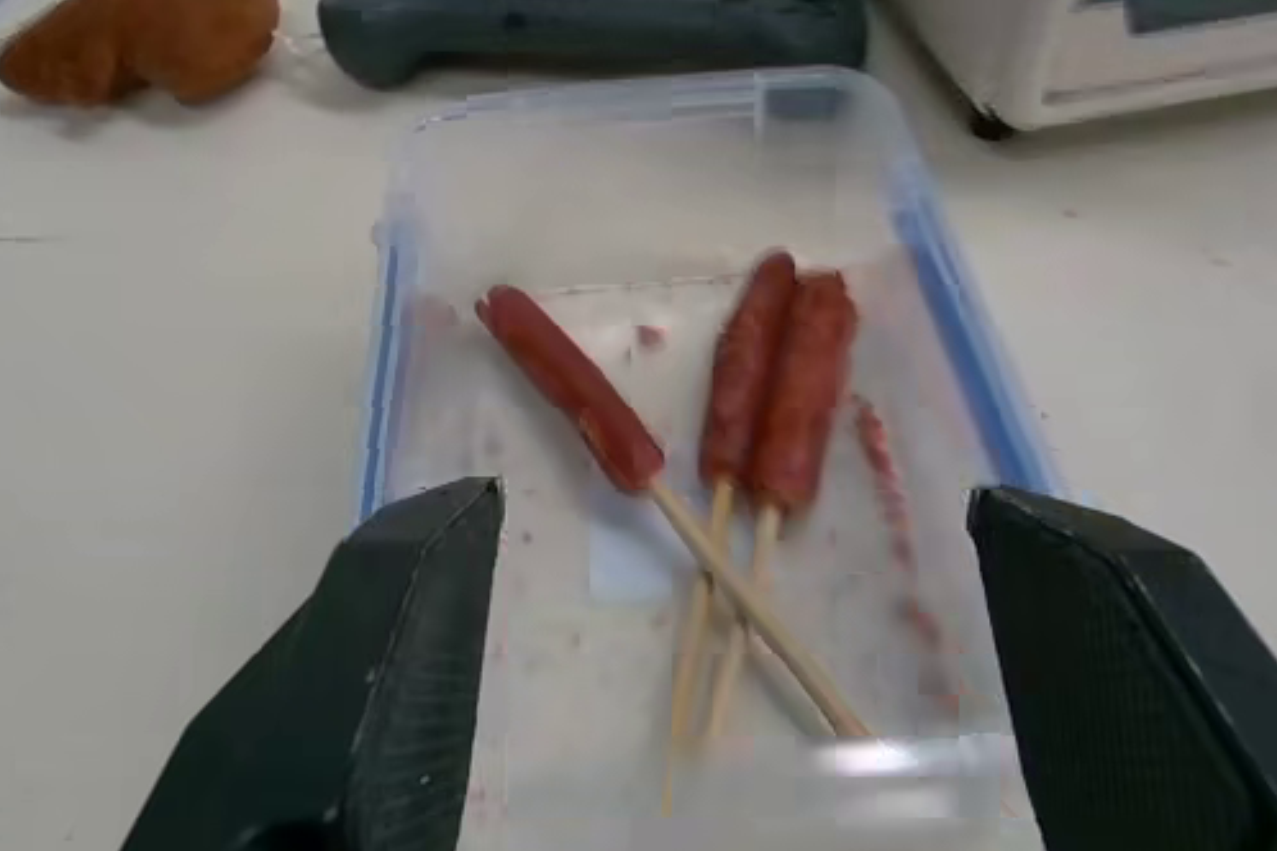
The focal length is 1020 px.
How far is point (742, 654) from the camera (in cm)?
23.3
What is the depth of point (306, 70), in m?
0.428
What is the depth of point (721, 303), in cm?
31.1
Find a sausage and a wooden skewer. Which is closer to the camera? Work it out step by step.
Sausage: pixel (544, 352), depth: about 27.6 cm
Wooden skewer: pixel (750, 601), depth: about 23.3 cm
Comparison: 23.3 < 27.6
Answer: wooden skewer
